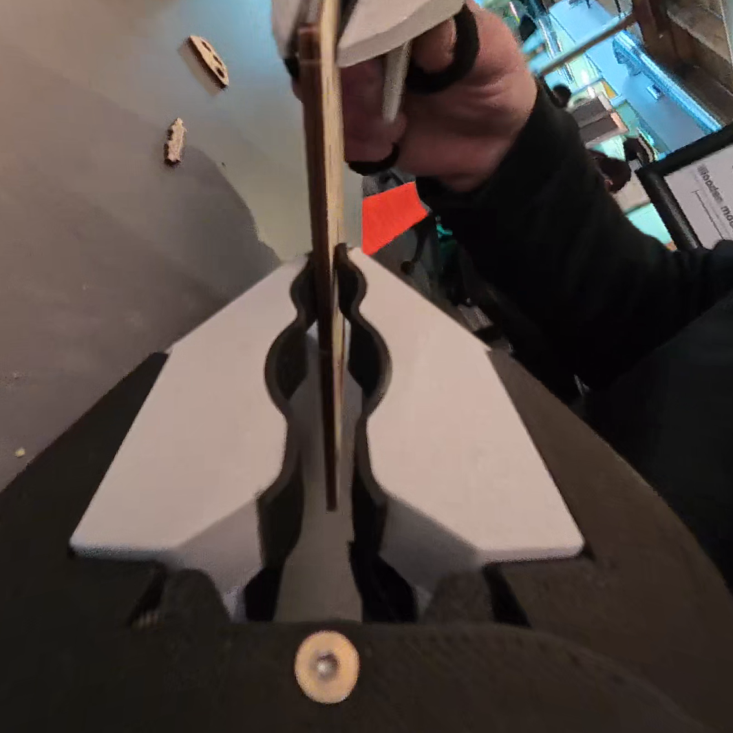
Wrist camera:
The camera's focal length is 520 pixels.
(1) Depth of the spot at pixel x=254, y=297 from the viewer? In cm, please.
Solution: Maybe 10.7 cm.
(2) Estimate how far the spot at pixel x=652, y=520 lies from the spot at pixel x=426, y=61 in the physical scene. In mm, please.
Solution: I'd say 200 mm.
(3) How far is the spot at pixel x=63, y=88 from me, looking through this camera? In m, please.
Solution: 0.182 m or so.
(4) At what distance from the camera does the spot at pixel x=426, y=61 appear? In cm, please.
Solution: 20.7 cm from the camera.
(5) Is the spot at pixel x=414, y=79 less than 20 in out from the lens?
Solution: Yes.
